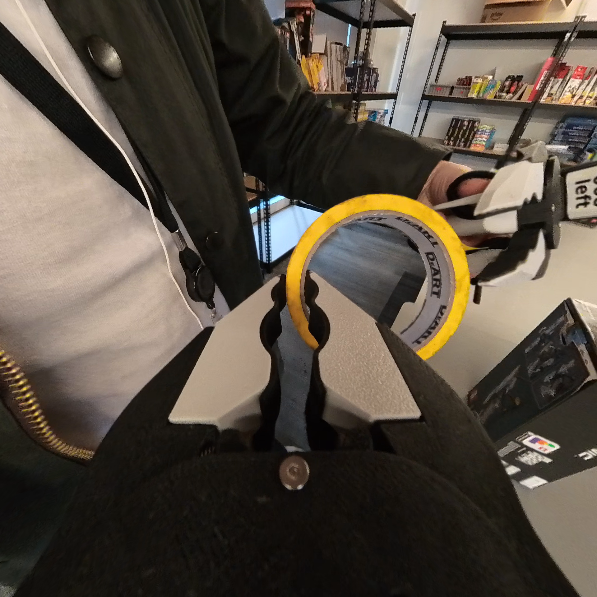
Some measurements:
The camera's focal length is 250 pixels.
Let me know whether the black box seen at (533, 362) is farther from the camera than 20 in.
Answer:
nope
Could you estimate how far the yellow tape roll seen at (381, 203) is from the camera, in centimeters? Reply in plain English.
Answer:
Relative to the camera, the yellow tape roll seen at (381, 203) sits at a depth of 12.3 cm.
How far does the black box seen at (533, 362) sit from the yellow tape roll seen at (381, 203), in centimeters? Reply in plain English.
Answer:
The real-world distance between the yellow tape roll seen at (381, 203) and the black box seen at (533, 362) is approximately 39.8 cm.
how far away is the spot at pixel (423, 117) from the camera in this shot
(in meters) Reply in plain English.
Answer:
In camera coordinates, the spot at pixel (423, 117) has a depth of 3.803 m.
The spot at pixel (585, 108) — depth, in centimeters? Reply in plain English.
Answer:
The spot at pixel (585, 108) is at a depth of 269.3 cm.
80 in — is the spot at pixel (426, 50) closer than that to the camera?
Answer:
nope
